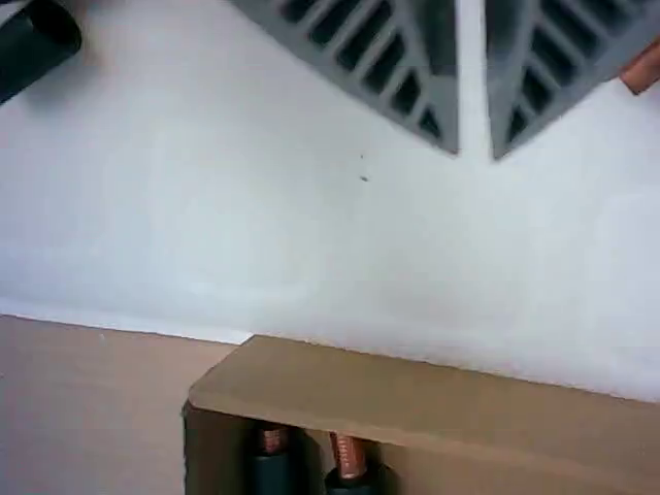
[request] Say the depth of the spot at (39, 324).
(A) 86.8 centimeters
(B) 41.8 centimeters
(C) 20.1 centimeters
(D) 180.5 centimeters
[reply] C
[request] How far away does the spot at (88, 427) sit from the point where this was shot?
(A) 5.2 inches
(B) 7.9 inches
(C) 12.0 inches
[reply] B
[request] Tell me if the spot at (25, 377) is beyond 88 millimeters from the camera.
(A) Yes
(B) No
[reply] A
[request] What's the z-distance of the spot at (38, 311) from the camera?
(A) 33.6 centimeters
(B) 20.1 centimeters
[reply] B
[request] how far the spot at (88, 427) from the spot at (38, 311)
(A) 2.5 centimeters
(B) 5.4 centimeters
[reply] B
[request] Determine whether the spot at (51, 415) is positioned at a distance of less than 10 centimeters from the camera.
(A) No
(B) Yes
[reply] A
